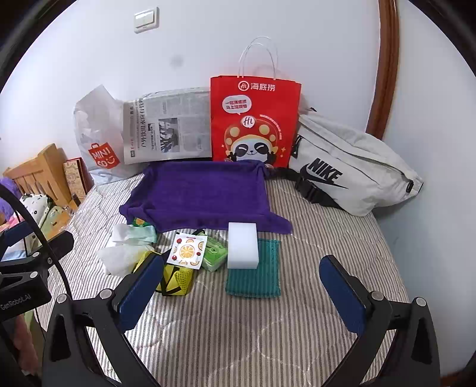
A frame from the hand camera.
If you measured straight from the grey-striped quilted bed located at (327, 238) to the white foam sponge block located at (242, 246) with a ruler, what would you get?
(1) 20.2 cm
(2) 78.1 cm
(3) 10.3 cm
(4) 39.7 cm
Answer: (1)
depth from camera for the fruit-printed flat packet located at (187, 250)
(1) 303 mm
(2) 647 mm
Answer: (1)
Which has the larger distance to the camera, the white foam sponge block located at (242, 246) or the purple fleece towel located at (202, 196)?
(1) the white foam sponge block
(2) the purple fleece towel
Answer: (2)
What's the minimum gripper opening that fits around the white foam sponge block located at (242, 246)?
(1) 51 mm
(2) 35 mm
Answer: (1)
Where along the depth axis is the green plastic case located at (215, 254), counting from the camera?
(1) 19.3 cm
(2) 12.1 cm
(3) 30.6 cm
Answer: (3)
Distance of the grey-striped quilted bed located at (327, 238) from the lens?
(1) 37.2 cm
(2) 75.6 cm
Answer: (1)
